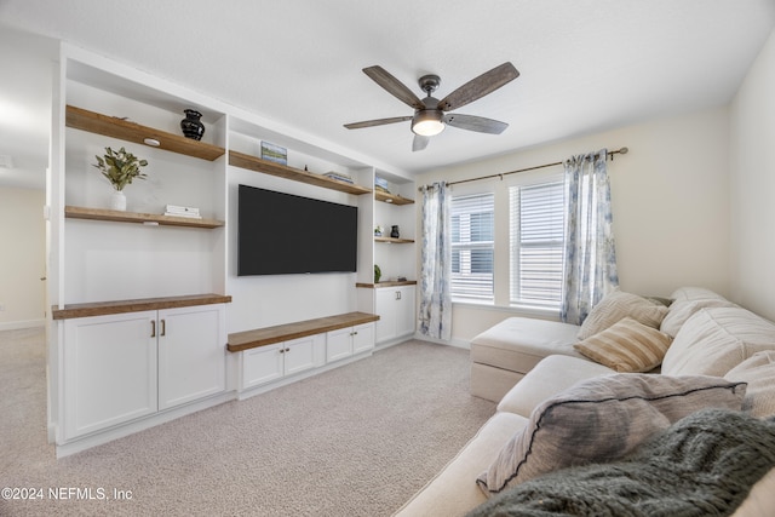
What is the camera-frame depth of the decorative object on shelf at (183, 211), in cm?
244.9
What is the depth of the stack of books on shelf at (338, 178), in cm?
361.1
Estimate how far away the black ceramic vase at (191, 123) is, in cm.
246.7
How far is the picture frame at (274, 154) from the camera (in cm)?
303.1
